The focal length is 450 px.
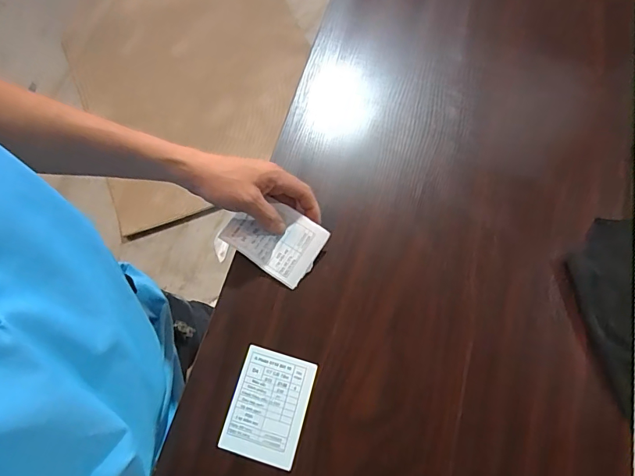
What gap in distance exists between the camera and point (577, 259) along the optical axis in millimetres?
568

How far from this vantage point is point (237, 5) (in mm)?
2086

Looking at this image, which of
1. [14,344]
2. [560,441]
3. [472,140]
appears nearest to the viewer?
[14,344]

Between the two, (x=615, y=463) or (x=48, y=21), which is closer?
(x=615, y=463)

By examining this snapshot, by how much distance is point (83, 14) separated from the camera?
2059 millimetres

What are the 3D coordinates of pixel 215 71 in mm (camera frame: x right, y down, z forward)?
(-470, -766, 2052)

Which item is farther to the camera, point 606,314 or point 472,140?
point 472,140

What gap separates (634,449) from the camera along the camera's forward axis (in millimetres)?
474

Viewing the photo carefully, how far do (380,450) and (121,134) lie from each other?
41.8 cm

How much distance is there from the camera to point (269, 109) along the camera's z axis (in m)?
2.00

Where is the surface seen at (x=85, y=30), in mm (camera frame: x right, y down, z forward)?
(-1098, -981, 2056)

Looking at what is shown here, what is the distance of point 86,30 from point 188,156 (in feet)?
6.74

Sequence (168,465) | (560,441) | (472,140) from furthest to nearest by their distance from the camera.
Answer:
(472,140) → (560,441) → (168,465)

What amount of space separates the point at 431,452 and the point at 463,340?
12.6cm

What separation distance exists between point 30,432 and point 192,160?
0.30 m

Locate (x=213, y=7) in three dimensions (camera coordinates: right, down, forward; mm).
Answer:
(-493, -1088, 2104)

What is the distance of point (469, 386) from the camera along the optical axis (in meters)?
0.51

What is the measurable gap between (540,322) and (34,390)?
507mm

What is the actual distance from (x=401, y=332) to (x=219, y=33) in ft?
6.45

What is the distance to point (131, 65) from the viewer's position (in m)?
2.04

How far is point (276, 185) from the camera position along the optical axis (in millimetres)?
498

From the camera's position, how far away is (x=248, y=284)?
50.8cm
